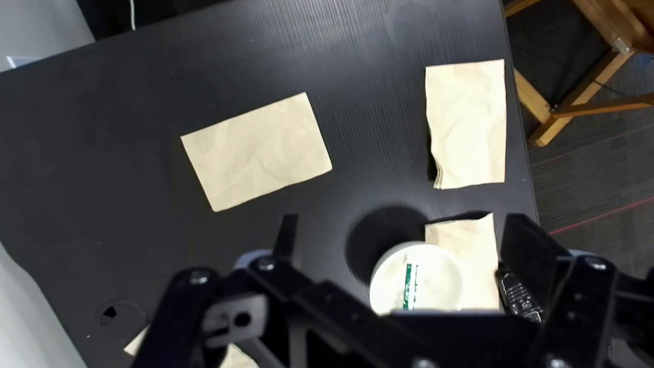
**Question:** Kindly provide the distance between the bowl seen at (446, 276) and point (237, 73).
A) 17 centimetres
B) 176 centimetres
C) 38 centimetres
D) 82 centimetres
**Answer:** C) 38 centimetres

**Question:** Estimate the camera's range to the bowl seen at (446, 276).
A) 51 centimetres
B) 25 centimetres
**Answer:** A) 51 centimetres

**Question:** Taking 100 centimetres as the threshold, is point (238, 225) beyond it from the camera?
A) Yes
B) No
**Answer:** B) No

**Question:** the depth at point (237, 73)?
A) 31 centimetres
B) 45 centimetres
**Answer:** B) 45 centimetres

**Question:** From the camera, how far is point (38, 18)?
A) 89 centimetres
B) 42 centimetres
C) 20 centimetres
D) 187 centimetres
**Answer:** A) 89 centimetres

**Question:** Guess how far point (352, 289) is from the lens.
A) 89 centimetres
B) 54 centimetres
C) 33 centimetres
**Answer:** B) 54 centimetres

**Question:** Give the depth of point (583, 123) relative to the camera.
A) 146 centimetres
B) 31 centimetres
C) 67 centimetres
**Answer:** A) 146 centimetres

